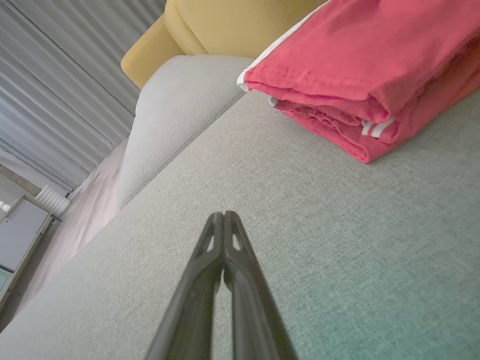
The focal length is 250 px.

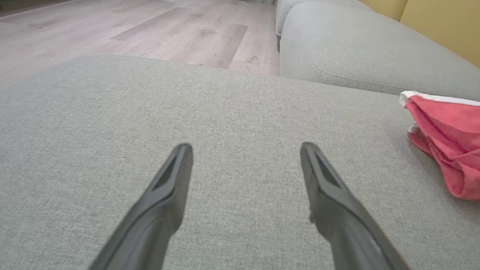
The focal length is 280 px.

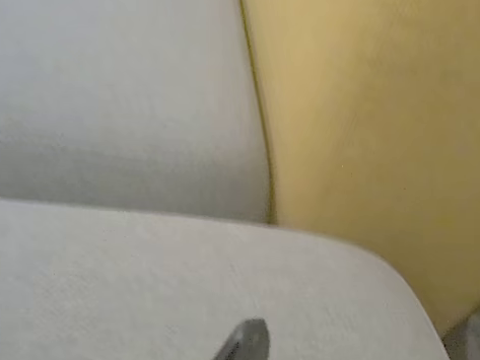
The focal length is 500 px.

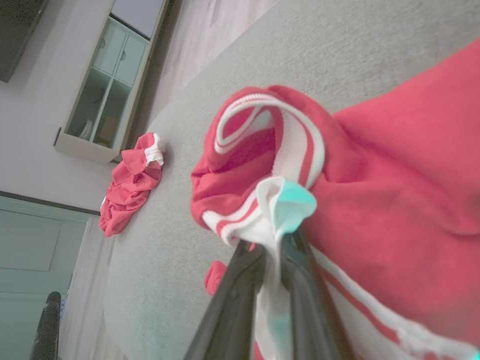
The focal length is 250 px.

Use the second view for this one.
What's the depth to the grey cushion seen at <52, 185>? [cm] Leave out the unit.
20.4

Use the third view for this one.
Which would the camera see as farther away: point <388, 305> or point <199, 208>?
point <199, 208>

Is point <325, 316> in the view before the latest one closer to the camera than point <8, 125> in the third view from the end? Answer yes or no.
No.

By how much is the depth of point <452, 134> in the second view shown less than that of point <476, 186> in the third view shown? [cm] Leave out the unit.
22.7

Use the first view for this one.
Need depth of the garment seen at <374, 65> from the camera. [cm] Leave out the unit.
16.1

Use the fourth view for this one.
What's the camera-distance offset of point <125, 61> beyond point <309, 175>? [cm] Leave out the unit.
197.5

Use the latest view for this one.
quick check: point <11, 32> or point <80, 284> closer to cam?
point <11, 32>

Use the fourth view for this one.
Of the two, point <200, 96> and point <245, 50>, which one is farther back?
point <200, 96>

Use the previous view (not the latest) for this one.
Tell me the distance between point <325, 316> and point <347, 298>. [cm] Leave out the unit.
3.4

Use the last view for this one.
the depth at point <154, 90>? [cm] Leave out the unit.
228.6

